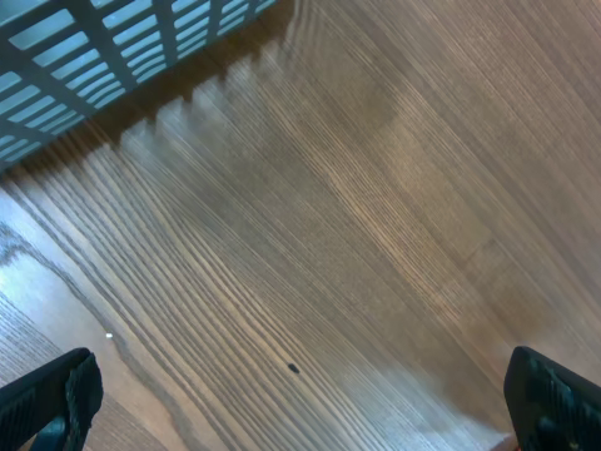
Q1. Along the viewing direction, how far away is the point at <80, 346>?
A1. Maybe 0.350 m.

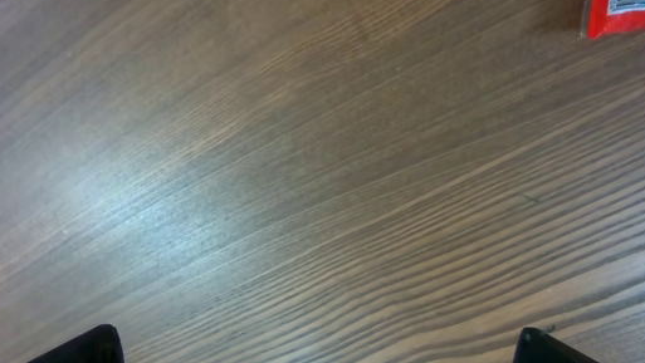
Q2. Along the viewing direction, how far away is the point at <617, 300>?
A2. Maybe 0.298 m.

